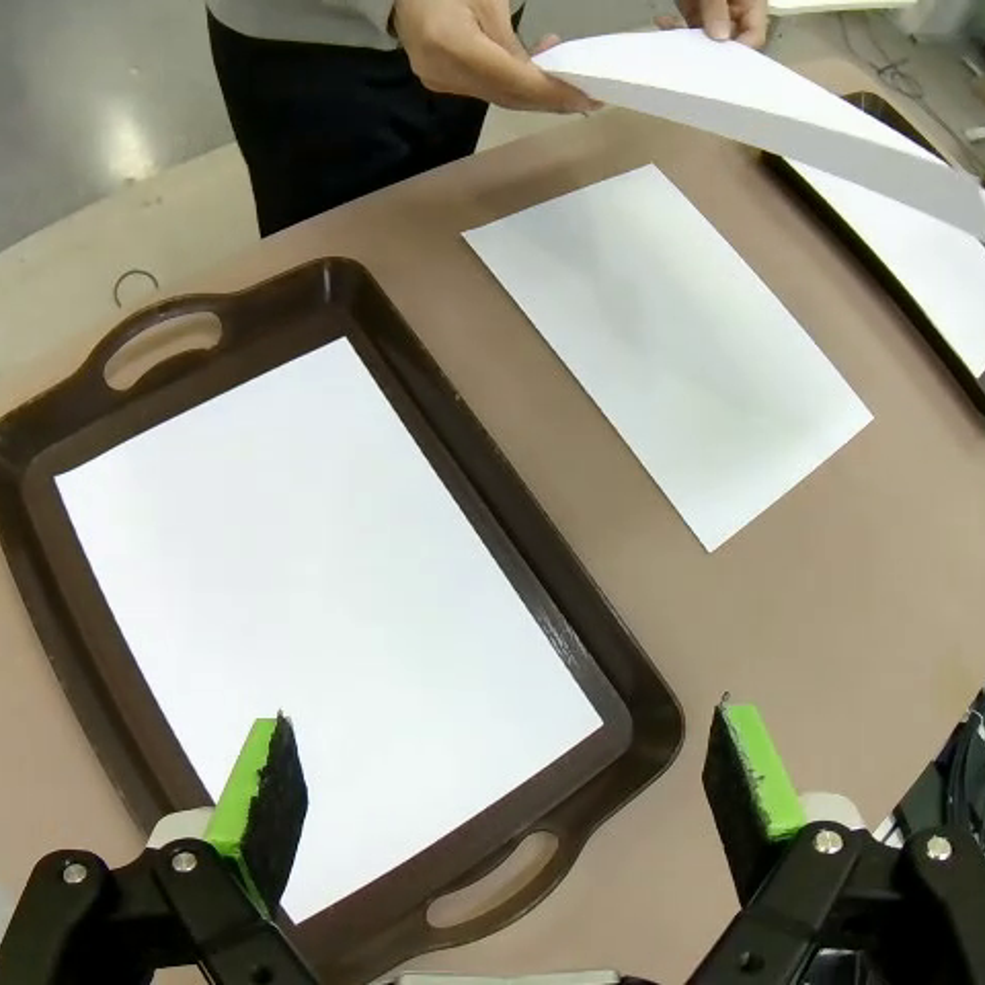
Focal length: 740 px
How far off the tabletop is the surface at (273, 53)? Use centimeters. It's 3.1cm up.
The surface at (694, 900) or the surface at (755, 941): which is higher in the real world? It's the surface at (755, 941).
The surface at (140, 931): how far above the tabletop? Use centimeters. It's 32.0cm up.
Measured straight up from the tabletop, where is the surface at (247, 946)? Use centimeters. It's 33.5cm up.
